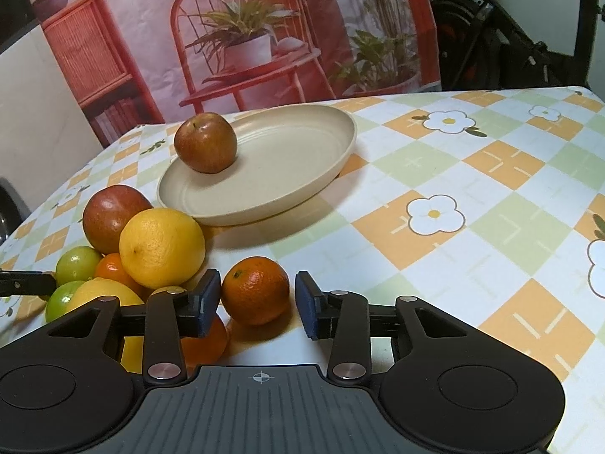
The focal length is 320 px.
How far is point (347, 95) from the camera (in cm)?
99.4
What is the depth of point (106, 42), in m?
0.72
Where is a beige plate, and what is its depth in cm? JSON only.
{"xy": [291, 151], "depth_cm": 30.7}
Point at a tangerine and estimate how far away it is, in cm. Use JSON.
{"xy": [254, 289], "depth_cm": 13.5}
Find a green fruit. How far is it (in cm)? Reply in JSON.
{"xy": [76, 265], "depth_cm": 21.3}
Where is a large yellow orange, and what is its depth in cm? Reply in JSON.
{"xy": [163, 249], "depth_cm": 18.0}
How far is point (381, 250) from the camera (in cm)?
17.8
